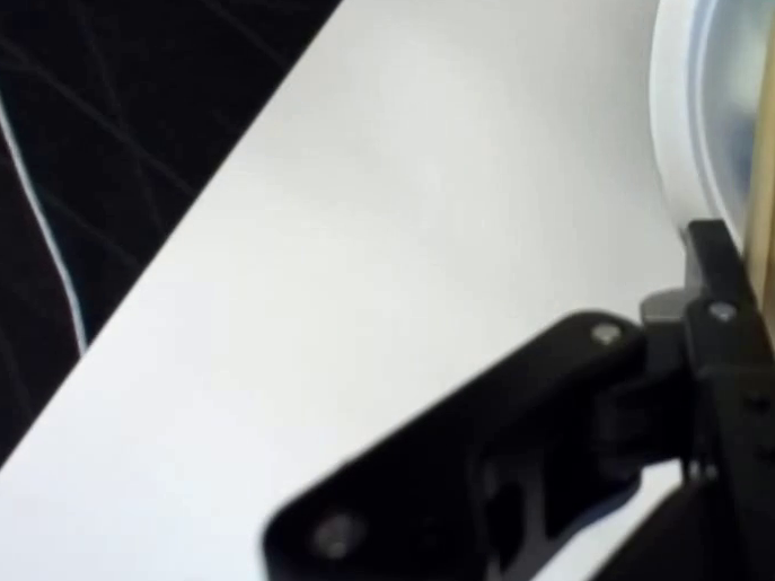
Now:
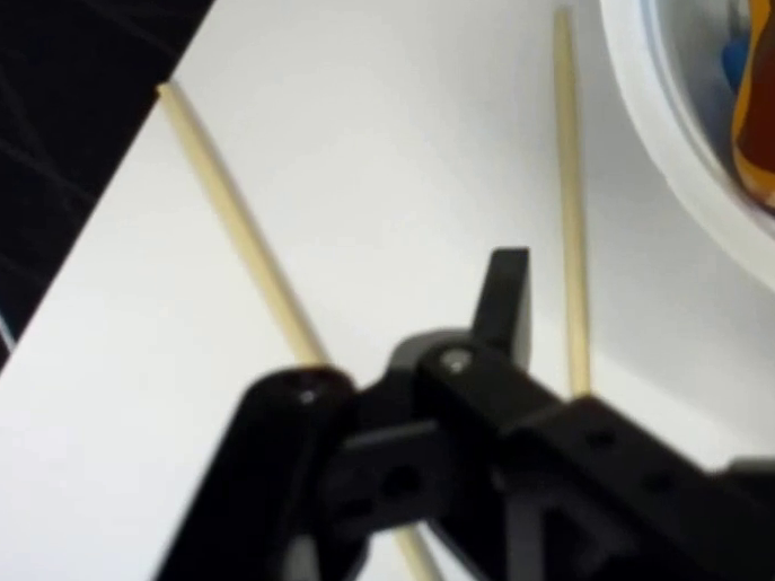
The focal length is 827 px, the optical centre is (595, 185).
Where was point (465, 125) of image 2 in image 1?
[536, 165]
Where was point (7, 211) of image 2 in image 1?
[84, 172]
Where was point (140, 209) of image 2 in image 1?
[231, 210]
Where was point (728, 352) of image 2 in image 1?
hidden
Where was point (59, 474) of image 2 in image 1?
[130, 444]
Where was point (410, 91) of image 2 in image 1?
[488, 128]
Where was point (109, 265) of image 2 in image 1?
[198, 258]
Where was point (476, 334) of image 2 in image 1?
on the gripper
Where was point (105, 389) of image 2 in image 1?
[180, 372]
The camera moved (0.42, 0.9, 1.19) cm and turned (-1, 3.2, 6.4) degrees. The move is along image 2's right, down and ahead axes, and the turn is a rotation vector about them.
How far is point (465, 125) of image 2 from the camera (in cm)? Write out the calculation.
Same point in image 1: (536, 165)
Lens distortion: small
Without the rotation = (536, 165) rotated by (1, -3.2, -6.4) degrees = (487, 160)
Shift in y = 160 - 125 = 35 px
Pixels from centre = 160 - 185 = -25 px
Depth = (focal length · move down - pixels from centre · move ahead) / shift = (827 · 0.9 - (-25) · 1.19) / 35 = (744.3 - (-29.75)) / 35 = 774.05 / 35 = 22.1 cm
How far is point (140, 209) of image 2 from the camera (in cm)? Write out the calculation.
Same point in image 1: (231, 210)
Lens distortion: small
Without the rotation = (231, 210) rotated by (1, -3.2, -6.4) degrees = (179, 240)
Shift in x = 179 - 140 = 39 px
Pixels from centre = 179 - 595 = -416 px
Depth = (focal length · move right - pixels from centre · move ahead) / shift = (827 · 0.42 - (-416) · 1.19) / 39 = (347.34 - (-495.04)) / 39 = 842.38 / 39 = 21.6 cm
